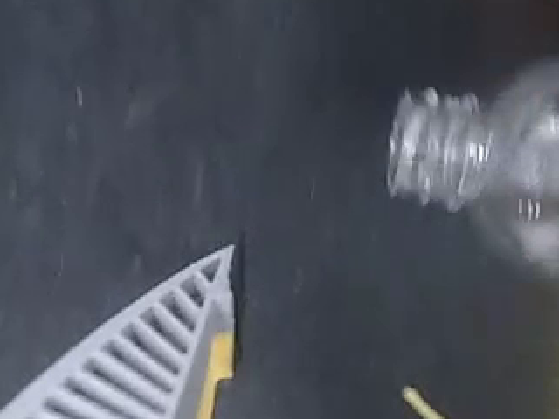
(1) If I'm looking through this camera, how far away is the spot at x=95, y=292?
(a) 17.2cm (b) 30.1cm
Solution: a
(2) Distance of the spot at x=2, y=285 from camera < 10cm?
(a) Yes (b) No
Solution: b
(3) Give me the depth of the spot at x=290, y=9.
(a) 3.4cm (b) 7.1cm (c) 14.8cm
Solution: c
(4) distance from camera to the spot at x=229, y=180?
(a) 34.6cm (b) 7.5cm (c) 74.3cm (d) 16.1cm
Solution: d
